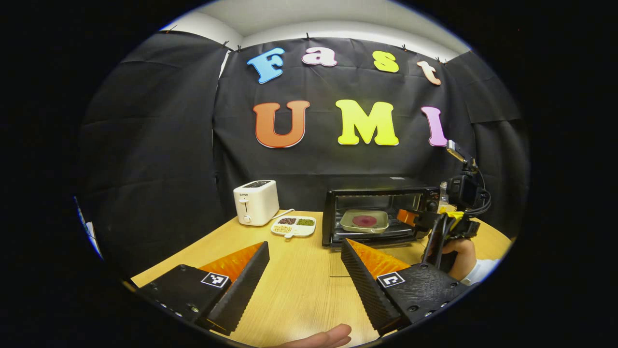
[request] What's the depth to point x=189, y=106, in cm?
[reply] About 53.4 centimeters.
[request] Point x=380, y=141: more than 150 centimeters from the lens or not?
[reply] no
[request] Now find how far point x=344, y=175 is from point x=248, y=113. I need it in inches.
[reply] Looks like 25.3 inches.
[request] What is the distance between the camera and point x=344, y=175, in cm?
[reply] It's about 75.5 centimeters away.
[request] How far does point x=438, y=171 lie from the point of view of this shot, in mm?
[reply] The camera is 664 millimeters from point x=438, y=171.
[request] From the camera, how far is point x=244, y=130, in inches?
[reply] That's 29.8 inches.
